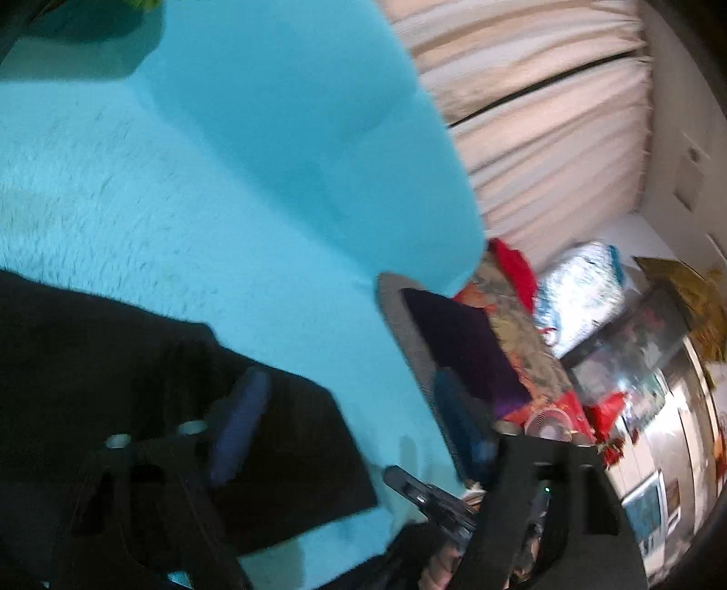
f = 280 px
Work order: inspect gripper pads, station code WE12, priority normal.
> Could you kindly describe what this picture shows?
A tilted view past dark gripper fingers shows black fabric on a bright turquoise surface, with a blurry, cluttered room in the background.
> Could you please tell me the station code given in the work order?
WE12
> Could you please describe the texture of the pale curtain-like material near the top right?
It has a row of soft, pleated folds.
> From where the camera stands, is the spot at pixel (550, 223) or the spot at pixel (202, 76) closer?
the spot at pixel (202, 76)
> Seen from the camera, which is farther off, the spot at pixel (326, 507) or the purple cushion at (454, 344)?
the purple cushion at (454, 344)
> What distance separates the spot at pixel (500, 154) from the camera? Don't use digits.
eighty-nine centimetres
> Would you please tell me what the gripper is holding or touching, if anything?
Nothing is clearly held
